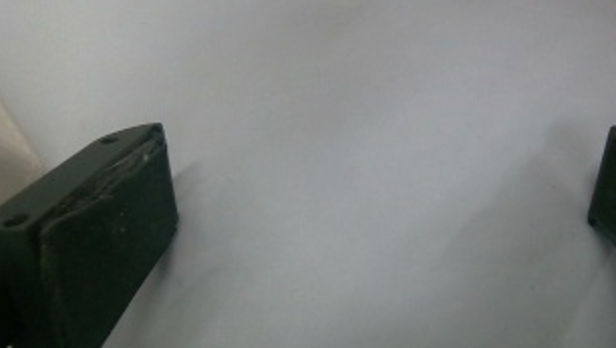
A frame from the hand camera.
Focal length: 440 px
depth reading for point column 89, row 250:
0.064m
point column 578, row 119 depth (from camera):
0.103m
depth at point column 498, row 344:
0.086m
